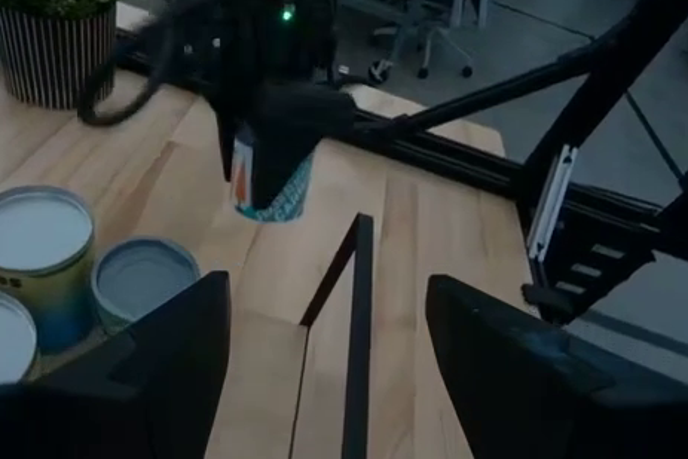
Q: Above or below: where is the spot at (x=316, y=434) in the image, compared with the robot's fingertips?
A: below
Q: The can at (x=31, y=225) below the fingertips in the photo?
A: nope
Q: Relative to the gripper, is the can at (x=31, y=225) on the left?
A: yep
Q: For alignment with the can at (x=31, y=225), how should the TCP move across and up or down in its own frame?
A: left by 6.7 inches, down by 1.9 inches
